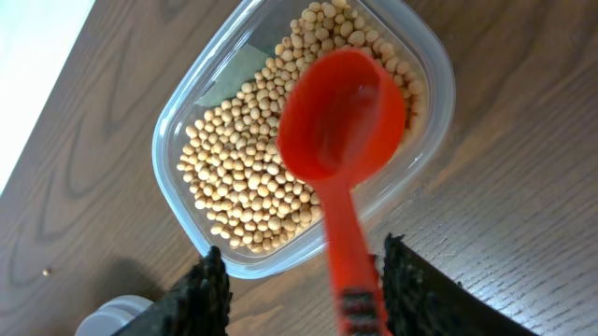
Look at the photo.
The scoop handle, left or right of the fingertips, and how much? right 17 mm
How much further along its pointing direction must the tool tip go to reach the level of the scoop handle? 31 mm
For the gripper to line up with the scoop handle, what vertical move in the end effector's frame is needed? up 3 mm
